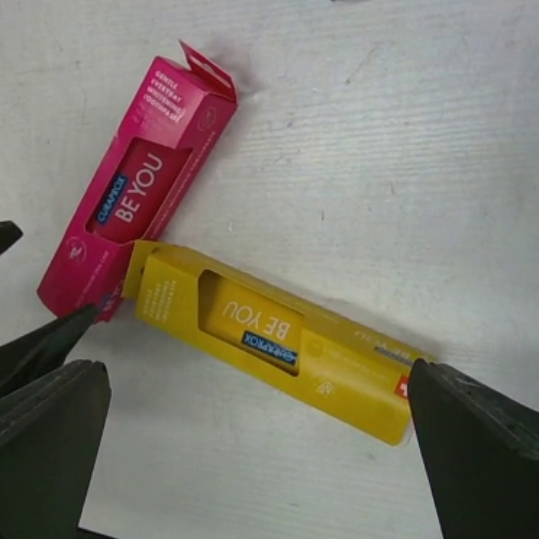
- To protect a centred gripper from the pink carton seen at (183,106), on which side should a bumper pad go, right or left?
= left
- If the robot turned its wrist camera as little as possible so that the pink carton seen at (183,106) ended up dead centre, would it turn right or left?
= left
